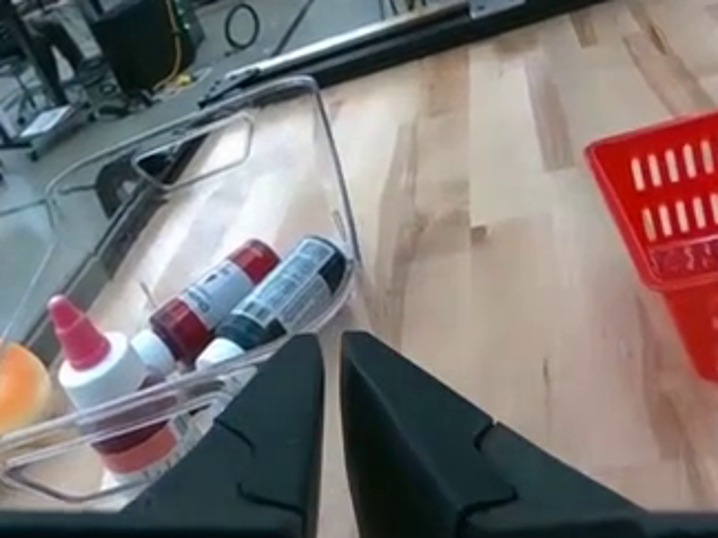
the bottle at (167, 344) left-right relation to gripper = left
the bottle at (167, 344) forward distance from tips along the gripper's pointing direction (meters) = 0.23
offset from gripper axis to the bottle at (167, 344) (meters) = left 0.06, down 0.12
